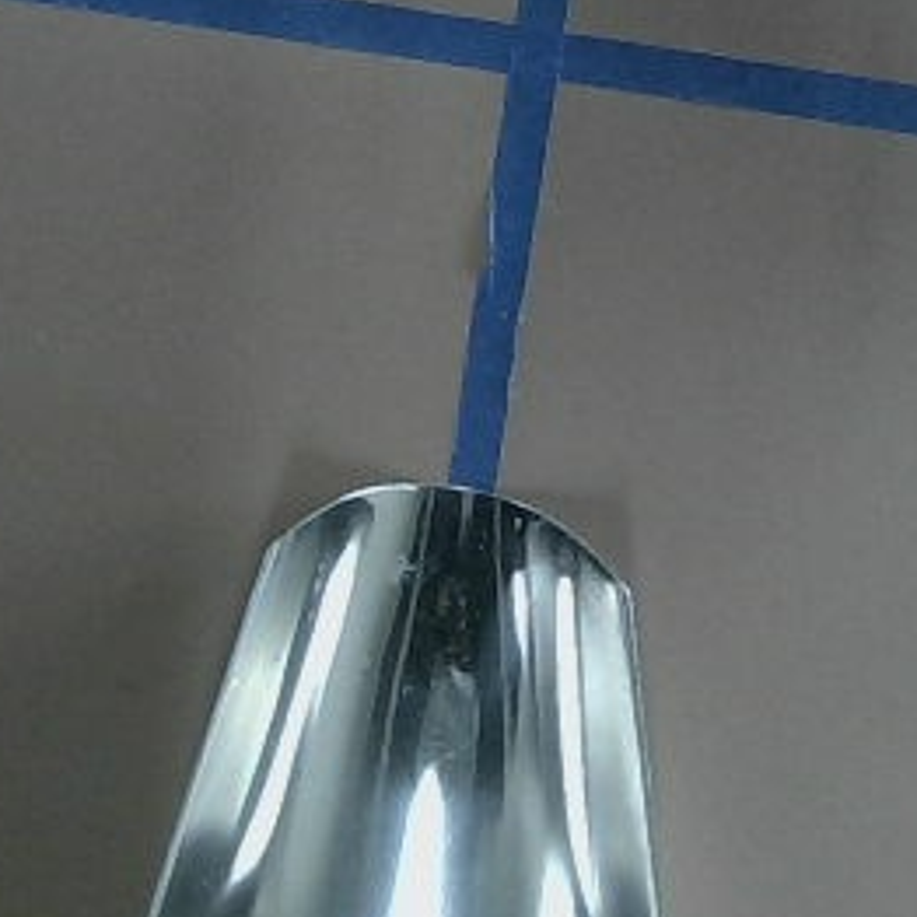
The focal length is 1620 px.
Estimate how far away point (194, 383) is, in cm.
32.5
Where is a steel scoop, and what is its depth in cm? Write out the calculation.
Location: (393, 908)
Endpoints: (169, 852), (652, 852)
Size in the image = 652 - 169 = 483 px
Physical size ~ 9.2 cm
Depth = focal length * physical size / size in the image = 1620 * 9.2 / 483 = 30.9 cm
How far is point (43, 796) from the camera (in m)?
0.326
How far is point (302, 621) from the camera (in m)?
0.311
